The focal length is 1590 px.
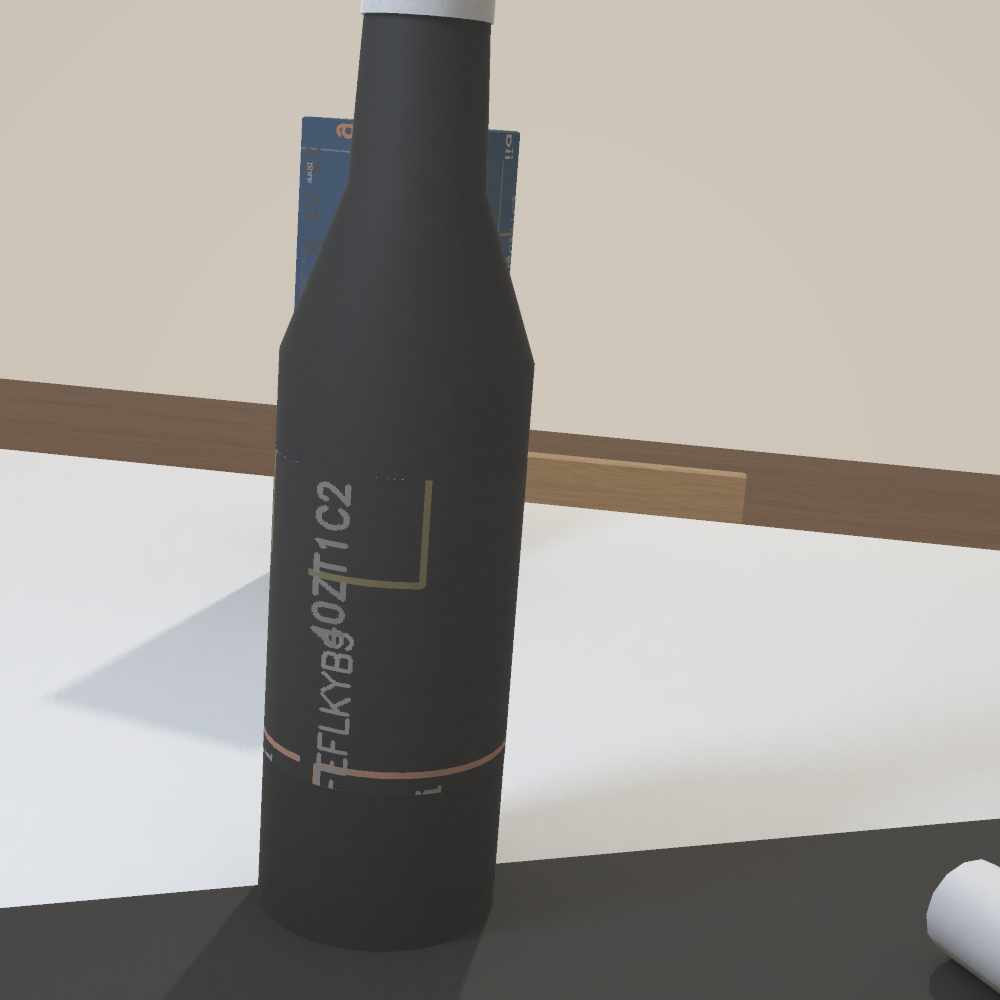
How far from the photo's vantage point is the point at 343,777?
0.367m

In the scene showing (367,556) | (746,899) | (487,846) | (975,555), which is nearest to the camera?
(367,556)

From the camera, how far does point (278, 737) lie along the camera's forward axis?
1.239ft

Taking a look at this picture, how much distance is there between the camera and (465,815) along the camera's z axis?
378 mm

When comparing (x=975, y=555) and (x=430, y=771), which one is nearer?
(x=430, y=771)

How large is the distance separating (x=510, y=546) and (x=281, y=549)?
0.174ft

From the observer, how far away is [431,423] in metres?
0.348

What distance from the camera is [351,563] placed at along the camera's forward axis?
356 millimetres

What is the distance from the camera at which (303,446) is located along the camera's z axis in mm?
357

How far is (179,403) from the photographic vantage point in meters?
4.986

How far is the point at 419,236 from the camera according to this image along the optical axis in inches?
13.70

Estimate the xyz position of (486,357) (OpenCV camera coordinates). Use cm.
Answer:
(-0.3, -3.2, 35.2)

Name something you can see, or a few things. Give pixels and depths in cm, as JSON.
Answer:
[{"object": "bottle", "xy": [397, 514], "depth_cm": 35.2}]

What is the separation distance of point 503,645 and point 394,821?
0.158 ft

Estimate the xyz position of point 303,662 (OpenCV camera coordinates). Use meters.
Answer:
(-0.045, 0.037, 0.367)

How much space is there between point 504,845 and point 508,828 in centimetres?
1.1

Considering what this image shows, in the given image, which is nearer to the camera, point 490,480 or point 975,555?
point 490,480
